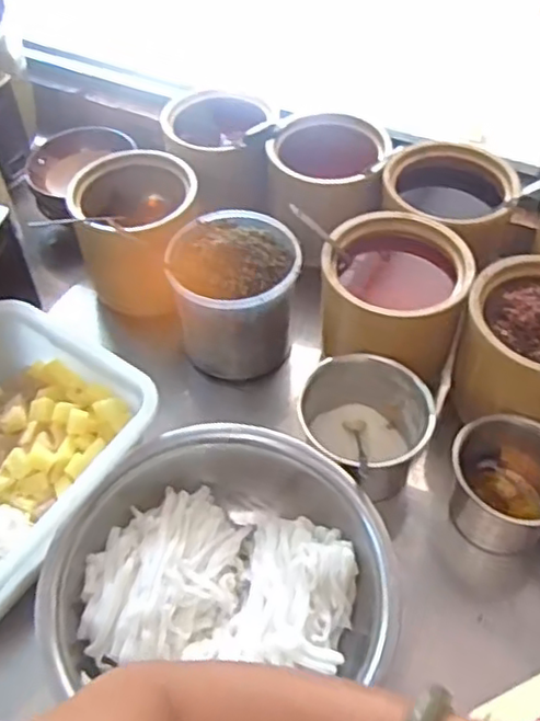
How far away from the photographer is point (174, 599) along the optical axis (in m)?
0.662

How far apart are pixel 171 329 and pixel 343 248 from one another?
0.815ft

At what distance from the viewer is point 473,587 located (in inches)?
32.10

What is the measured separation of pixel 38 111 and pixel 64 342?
667mm

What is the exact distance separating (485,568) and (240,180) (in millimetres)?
598

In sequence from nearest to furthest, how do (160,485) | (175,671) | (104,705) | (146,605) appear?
(104,705) < (175,671) < (146,605) < (160,485)

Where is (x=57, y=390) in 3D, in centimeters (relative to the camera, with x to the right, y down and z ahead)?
(-24.4, 3.3, 80.2)

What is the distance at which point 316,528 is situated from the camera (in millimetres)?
721

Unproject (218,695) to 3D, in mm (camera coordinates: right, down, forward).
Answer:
(-25, 158, 351)

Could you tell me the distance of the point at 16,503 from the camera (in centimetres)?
72.7

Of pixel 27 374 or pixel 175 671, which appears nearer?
pixel 175 671

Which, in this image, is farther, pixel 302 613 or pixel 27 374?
pixel 27 374

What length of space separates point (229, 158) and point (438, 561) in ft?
1.966

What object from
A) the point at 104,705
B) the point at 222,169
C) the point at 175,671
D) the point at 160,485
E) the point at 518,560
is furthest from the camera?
the point at 222,169

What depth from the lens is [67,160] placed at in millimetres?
1041

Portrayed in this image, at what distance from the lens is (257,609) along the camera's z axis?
676 mm

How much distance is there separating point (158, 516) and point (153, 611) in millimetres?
99

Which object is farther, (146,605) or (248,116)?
(248,116)

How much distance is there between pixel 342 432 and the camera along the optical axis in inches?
32.08

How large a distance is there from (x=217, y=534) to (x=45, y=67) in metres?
0.962

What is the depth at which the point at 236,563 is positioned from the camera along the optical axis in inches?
28.25

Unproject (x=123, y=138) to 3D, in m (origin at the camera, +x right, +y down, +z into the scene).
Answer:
(-0.230, -0.347, 1.064)

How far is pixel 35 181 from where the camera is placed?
3.407 feet
